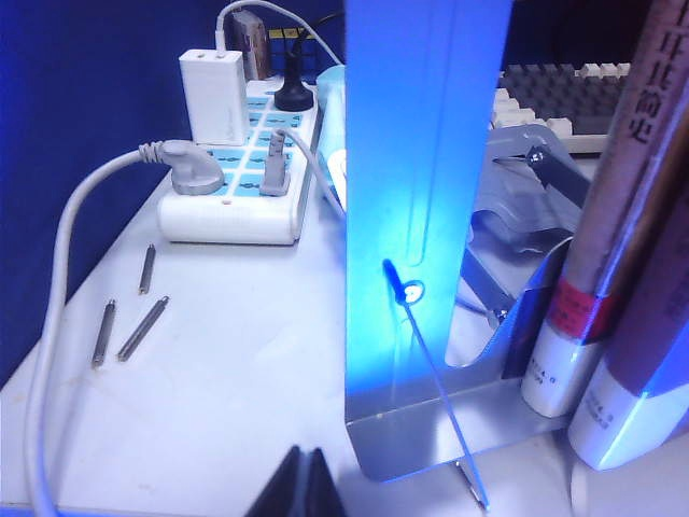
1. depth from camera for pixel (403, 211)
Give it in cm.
It's about 15.4cm away.
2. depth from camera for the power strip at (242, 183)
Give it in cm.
It's about 35.1cm away.
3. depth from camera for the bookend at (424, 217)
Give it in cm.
It's about 15.7cm away.
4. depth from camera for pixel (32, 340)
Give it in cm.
It's about 27.4cm away.
